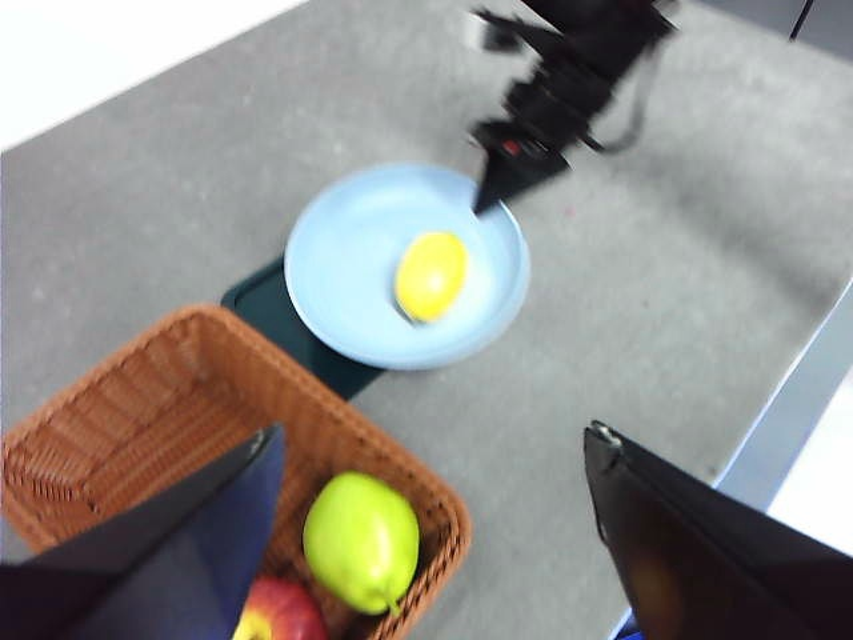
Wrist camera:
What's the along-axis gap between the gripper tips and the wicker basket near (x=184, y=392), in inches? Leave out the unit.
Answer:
13.1
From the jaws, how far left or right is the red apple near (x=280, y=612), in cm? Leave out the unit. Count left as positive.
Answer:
+8.7
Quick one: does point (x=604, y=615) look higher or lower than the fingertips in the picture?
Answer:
lower
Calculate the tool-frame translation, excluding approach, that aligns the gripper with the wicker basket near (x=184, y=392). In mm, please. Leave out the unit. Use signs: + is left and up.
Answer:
+207, -159
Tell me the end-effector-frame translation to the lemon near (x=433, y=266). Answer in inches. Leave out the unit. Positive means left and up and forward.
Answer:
+0.1, -2.7, +15.8
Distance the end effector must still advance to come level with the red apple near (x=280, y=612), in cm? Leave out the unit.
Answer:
14.7
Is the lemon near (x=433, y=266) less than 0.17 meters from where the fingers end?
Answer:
no
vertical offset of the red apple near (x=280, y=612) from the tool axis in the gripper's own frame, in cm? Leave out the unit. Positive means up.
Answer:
-20.1
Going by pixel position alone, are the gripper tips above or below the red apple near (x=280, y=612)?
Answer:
above
